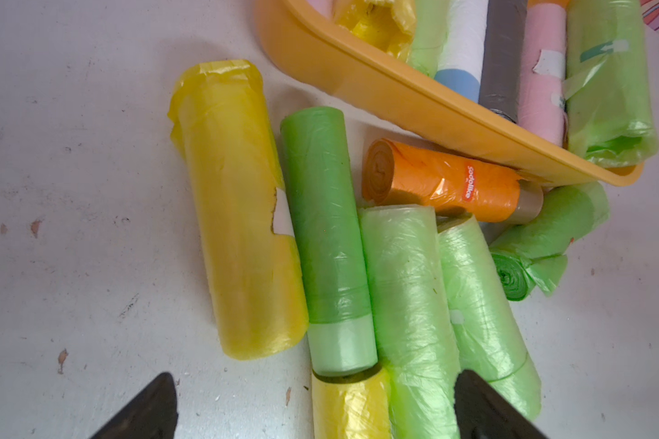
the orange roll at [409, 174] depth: 20 centimetres
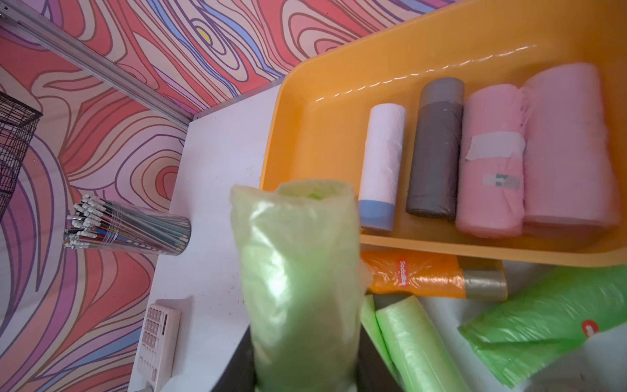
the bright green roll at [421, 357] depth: 20 centimetres
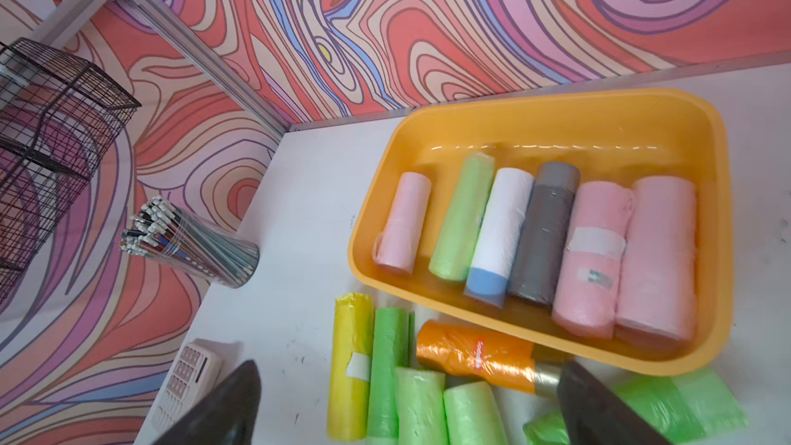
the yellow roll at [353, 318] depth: 38 centimetres
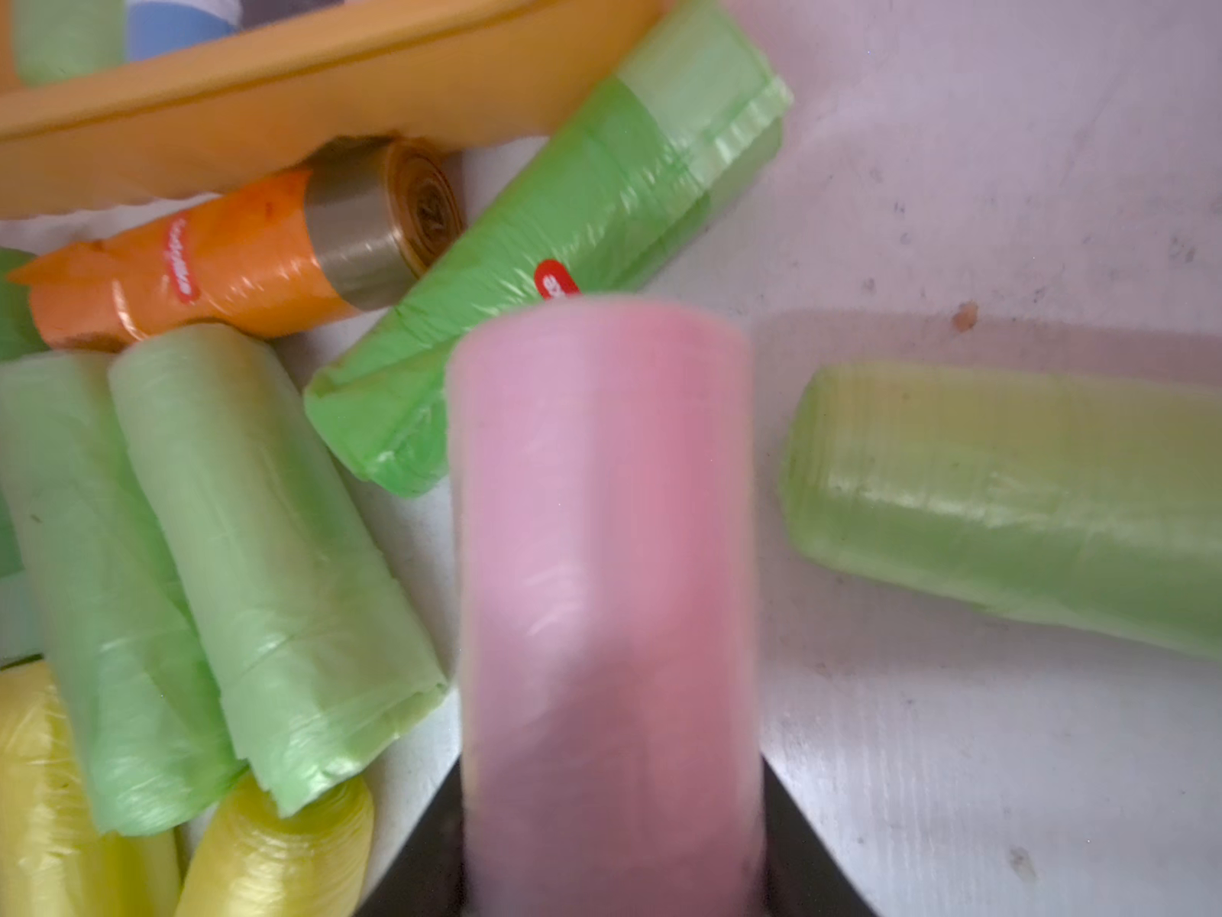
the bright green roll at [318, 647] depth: 14 centimetres
